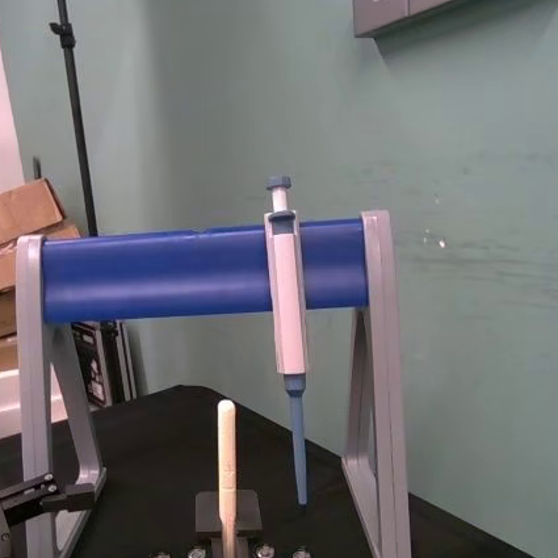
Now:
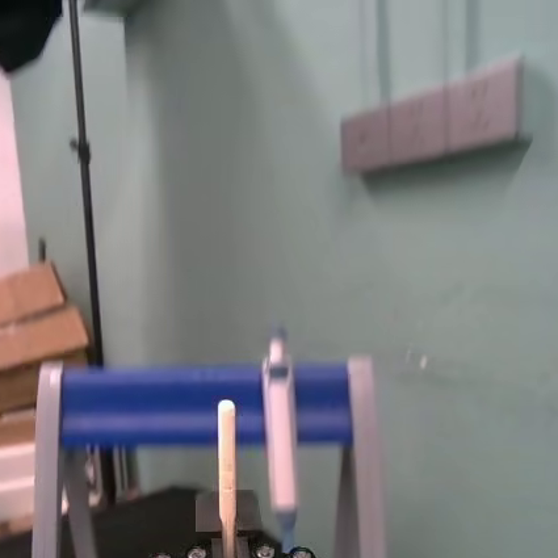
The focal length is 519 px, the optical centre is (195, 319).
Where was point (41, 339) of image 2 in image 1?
hidden
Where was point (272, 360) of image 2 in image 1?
[275, 211]
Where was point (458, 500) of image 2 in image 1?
[475, 388]
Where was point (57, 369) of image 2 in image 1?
[35, 240]
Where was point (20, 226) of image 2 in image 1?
[12, 146]
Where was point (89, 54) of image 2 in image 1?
out of view
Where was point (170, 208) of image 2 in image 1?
[165, 105]
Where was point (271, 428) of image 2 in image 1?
[276, 282]
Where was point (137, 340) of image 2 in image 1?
hidden
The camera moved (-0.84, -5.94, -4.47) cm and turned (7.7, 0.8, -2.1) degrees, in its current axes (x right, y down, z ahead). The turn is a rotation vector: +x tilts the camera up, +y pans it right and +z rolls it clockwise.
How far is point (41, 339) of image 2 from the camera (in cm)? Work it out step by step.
Same point in image 1: hidden, so can't triangulate
Depth ≈ 171.3 cm
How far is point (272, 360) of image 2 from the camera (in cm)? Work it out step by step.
Same point in image 1: (275, 211)
Lens distortion: small
Without the rotation = (275, 211) rotated by (-7.7, -0.8, 2.1) degrees = (269, 285)
Disparity in y = 285 - 360 = -75 px
Pixels from centre = 285 - 319 = -34 px
Depth = (focal length × move down - pixels from centre × move ahead) / disparity = (519 × (-5.94) - (-34) × (-4.47)) / (-75) = (-3082.86 - 151.98) / (-75) = -3234.84 / (-75) = 43.1 cm
